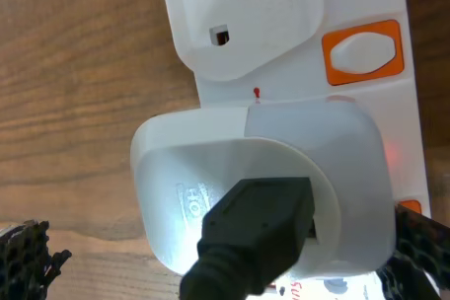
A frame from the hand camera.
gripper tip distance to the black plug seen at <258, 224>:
1.9 inches
